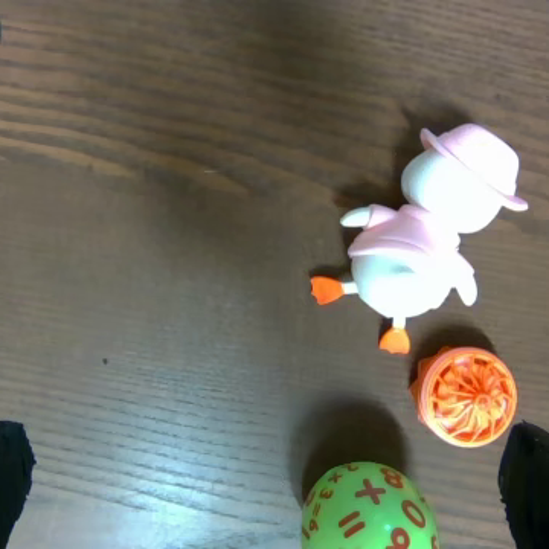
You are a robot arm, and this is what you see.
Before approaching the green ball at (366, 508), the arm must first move 5.0 cm right and 11.8 cm down.
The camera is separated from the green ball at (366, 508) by 22.0 cm.
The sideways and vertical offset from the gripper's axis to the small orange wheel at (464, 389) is 10.9 cm right and 9.5 cm down.
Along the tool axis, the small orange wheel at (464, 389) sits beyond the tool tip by 13.4 cm.
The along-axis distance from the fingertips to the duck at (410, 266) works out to 14.1 cm.
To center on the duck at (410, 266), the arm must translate right.
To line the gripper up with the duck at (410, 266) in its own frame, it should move 7.3 cm right and 2.7 cm down.
